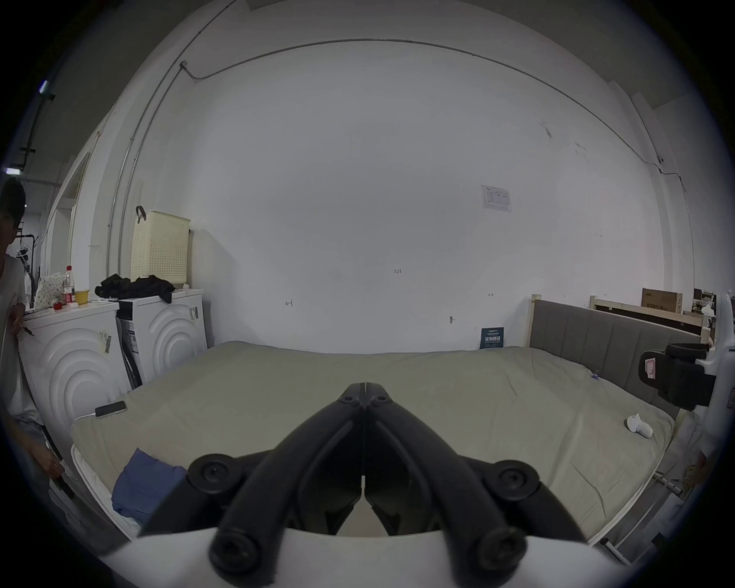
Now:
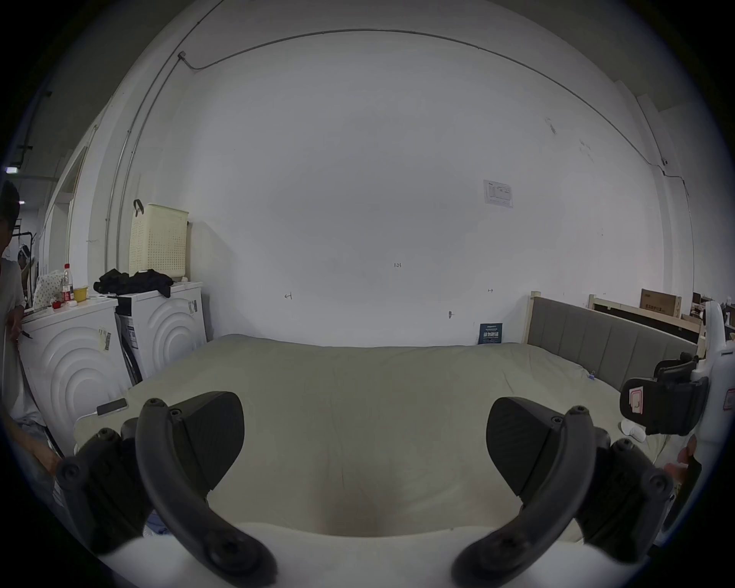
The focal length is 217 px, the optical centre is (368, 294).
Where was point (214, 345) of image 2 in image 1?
[215, 352]
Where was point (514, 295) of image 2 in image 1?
[515, 299]
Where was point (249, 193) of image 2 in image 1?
[250, 201]
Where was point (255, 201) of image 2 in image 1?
[256, 209]
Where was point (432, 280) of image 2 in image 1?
[433, 285]
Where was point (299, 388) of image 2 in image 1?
[299, 393]
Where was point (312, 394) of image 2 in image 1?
[313, 399]
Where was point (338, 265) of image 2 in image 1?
[339, 272]
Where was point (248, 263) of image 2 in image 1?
[249, 270]
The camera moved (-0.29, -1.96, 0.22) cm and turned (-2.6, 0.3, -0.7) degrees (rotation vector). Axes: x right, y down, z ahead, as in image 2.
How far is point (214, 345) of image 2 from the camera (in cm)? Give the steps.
Match in image 1: (215, 352)
Lens distortion: too large to triangulate
Depth by eye ≈ 99.7 cm
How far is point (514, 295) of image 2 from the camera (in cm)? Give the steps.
Match in image 1: (515, 299)
Lens distortion: too large to triangulate
Depth by eye ≈ 124.0 cm
